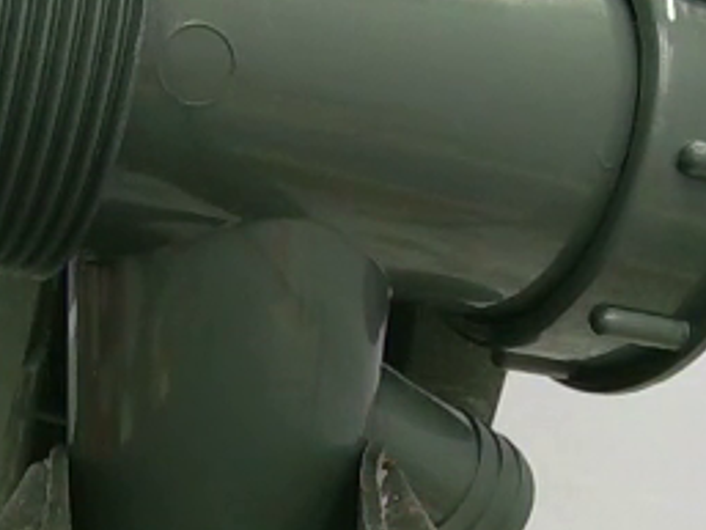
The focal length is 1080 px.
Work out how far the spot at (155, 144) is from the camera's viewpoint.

about 108 millimetres

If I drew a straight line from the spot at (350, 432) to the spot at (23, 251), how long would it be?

about 45 millimetres

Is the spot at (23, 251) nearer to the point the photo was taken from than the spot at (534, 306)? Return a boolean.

true

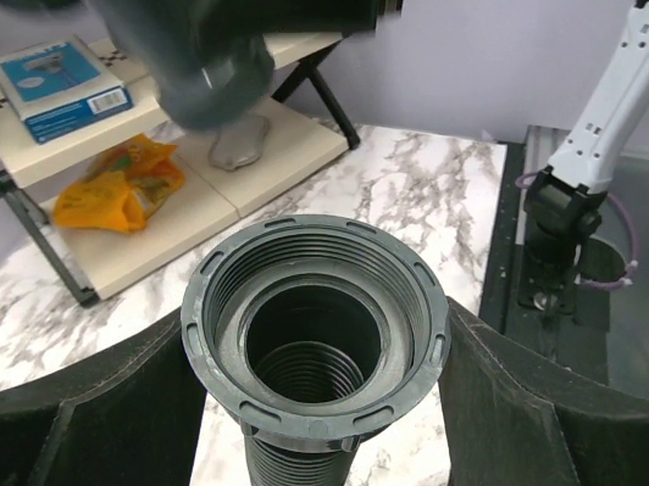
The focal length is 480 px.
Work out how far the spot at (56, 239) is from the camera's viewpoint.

about 745 millimetres

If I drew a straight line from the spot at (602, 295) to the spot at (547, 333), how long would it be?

about 103 millimetres

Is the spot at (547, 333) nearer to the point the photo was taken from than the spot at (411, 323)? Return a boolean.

false

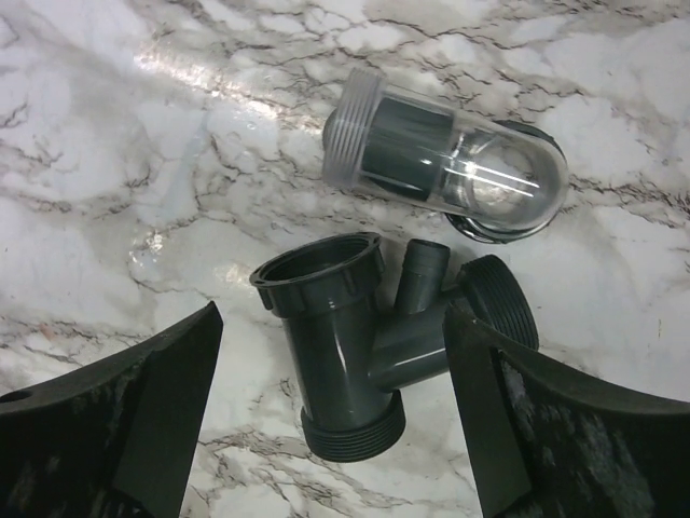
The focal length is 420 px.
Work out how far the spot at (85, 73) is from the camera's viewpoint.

about 235 millimetres

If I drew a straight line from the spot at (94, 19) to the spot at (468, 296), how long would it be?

about 250 millimetres

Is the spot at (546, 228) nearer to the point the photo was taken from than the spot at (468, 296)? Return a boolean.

false

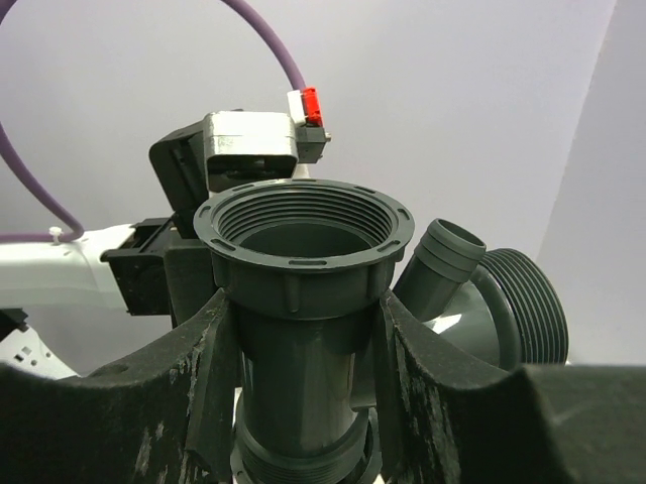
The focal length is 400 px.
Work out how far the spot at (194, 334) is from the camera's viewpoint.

about 97 millimetres

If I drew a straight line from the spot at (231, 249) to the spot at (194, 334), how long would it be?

about 24 millimetres

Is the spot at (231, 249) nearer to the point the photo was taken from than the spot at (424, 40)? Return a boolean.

true

